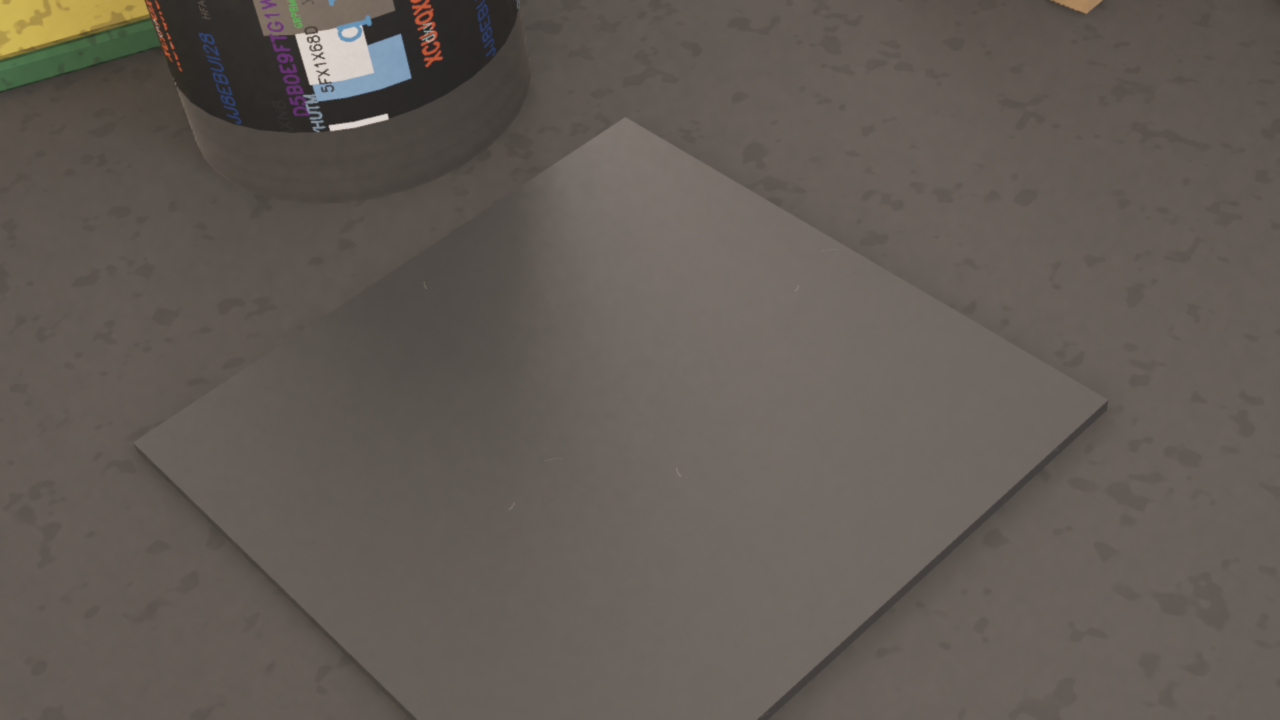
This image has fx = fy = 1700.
Depth to the tile @ column 617, row 450, please. Roughly is fine. -> 0.23 m
Give me the range from the camera to the spot at pixel column 264, row 585. Roughly is fine. -> 0.23 m
Find the depth of the spot at pixel column 197, row 500. Roughly is fine. -> 0.24 m
How much deeper does the spot at pixel column 718, row 165 sit in the image than the spot at pixel column 352, row 602? Roughly is fine. -> 0.06 m
How far is the spot at pixel column 197, row 500 away from the tile @ column 617, row 450? Roughly is fine. -> 0.06 m
Checking: how far is the spot at pixel column 1055, row 396 from my camera right now? Roughly is fine. -> 0.23 m
Distance of the spot at pixel column 6, row 33 from the lens? Roughly is fine. -> 0.31 m
